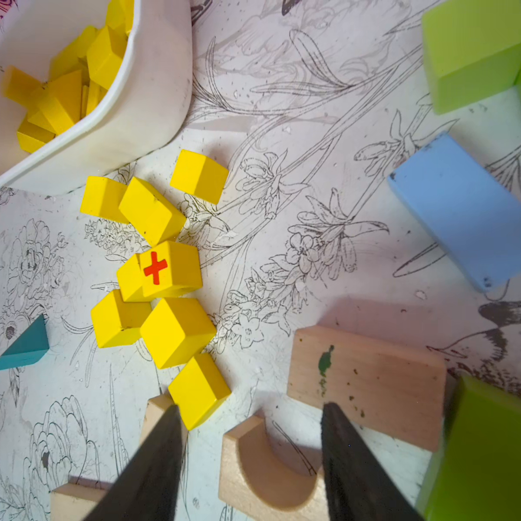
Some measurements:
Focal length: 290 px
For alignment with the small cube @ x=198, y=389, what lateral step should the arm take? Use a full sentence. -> For the fingers to line up with the small cube @ x=198, y=389, the hand should shift 3.3 cm to the left.
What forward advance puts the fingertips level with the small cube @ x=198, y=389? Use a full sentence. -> Only counting the approach direction, the small cube @ x=198, y=389 is forward of the fingertip plane by 6.4 cm.
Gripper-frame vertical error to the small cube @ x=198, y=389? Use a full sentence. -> The TCP, moving up or down in the tool frame to center on the small cube @ x=198, y=389, needs to go 6.2 cm down.
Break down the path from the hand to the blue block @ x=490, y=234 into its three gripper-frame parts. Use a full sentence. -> The move that takes the tool tip to the blue block @ x=490, y=234, in its own frame, is 9.3 cm to the right, 4.3 cm up and 4.4 cm forward.
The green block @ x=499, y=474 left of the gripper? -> no
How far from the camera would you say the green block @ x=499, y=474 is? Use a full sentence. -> The green block @ x=499, y=474 lies at roughly 9.4 cm from the camera.
